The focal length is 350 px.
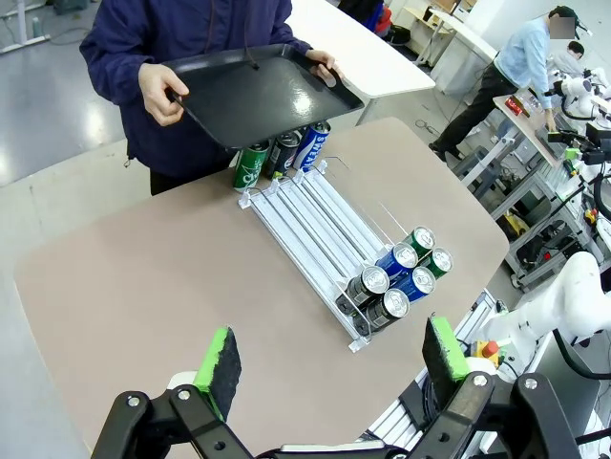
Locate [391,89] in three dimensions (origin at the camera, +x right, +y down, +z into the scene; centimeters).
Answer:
(34.6, -57.2, 126.7)

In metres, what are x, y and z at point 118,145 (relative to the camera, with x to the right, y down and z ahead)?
(-1.068, -0.504, 1.751)

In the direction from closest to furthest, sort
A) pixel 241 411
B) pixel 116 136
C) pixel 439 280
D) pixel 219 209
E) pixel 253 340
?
pixel 241 411 → pixel 253 340 → pixel 219 209 → pixel 439 280 → pixel 116 136

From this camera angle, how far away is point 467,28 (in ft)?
9.89

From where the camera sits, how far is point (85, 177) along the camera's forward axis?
156.9cm

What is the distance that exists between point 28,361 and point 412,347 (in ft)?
4.62

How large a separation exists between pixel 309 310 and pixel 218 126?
370 millimetres

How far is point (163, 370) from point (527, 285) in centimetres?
252.5

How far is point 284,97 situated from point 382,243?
0.39 metres

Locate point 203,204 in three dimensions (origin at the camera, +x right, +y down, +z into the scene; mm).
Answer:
(-203, -60, 677)

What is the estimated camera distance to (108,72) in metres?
0.53

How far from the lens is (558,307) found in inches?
28.62

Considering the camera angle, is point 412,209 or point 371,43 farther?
point 371,43

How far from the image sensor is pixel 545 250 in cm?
214.3

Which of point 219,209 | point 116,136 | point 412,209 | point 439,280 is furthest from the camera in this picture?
point 116,136

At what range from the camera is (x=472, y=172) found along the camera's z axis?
205.6cm

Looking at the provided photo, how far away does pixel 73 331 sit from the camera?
1.524 ft

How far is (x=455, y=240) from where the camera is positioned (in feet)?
2.93

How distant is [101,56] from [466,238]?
1.01 meters

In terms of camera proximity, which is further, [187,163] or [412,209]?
[412,209]

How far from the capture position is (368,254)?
75.0 cm

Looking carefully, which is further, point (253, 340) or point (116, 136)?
point (116, 136)

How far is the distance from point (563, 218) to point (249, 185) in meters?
2.03
